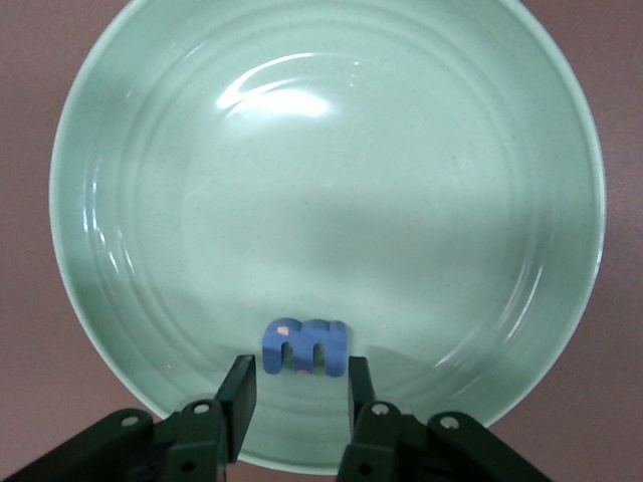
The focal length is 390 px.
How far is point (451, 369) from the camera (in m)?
0.164
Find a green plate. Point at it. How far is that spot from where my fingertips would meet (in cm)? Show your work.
Where the fingertips would meet: at (300, 392), depth ≈ 16.4 cm
Green plate: at (322, 180), depth ≈ 15.8 cm
Forward = object depth - fingertip depth = 15.8 - 16.4 = -0.6 cm
Right of the fingertips ≈ 0.9 cm
Down from the fingertips ≈ -8.9 cm
Total distance = √(forward² + right² + down²) = √((-0.6)² + 0.9² + (-8.9)²) = 9.0 cm
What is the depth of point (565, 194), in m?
0.137
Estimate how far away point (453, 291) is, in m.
0.163
